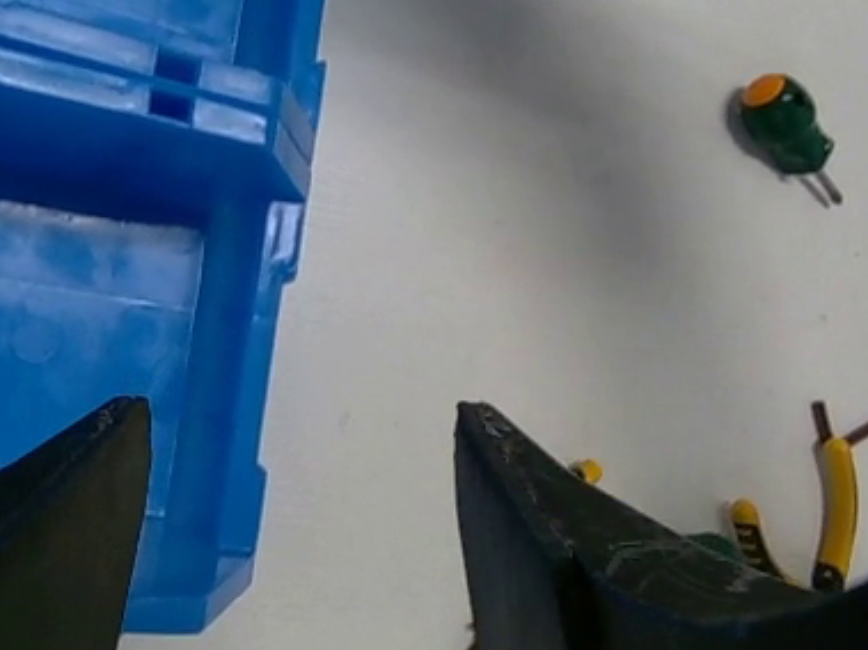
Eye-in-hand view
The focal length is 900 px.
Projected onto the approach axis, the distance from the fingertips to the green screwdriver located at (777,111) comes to 30.3 centimetres.
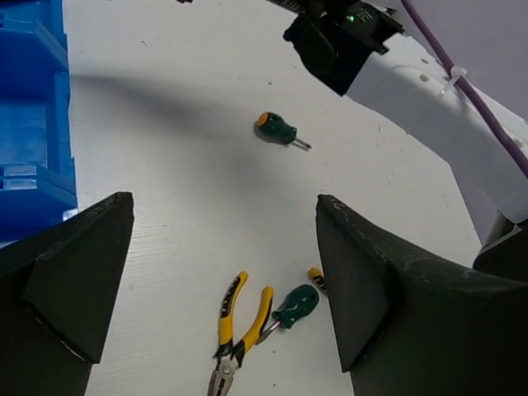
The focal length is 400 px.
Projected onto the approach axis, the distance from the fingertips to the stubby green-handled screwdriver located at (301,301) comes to 8.7 centimetres.
